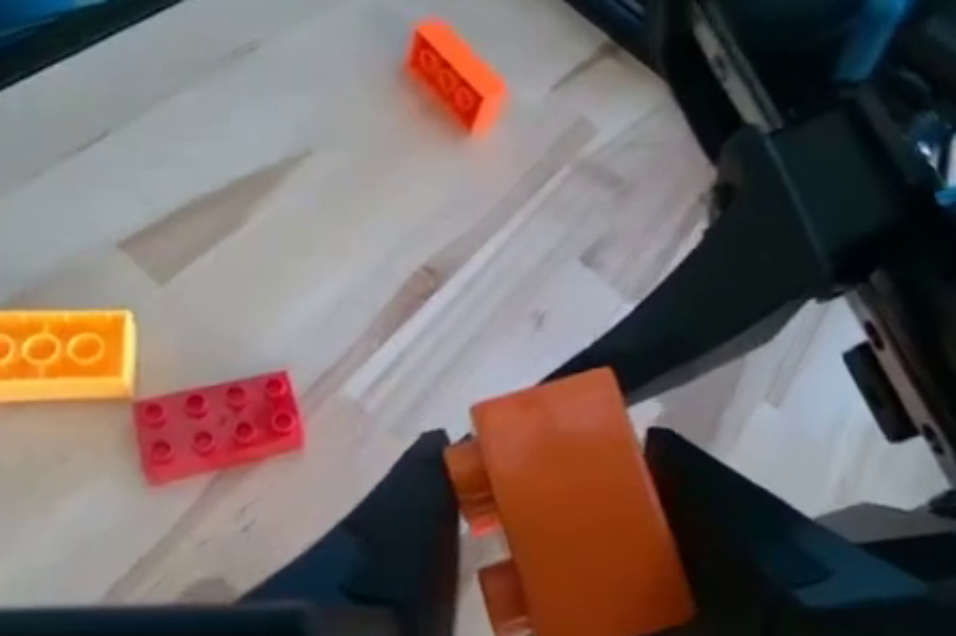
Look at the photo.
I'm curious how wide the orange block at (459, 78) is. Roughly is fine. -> approx. 3 cm
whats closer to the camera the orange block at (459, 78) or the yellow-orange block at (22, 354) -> the yellow-orange block
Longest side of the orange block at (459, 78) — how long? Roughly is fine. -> approx. 7 cm
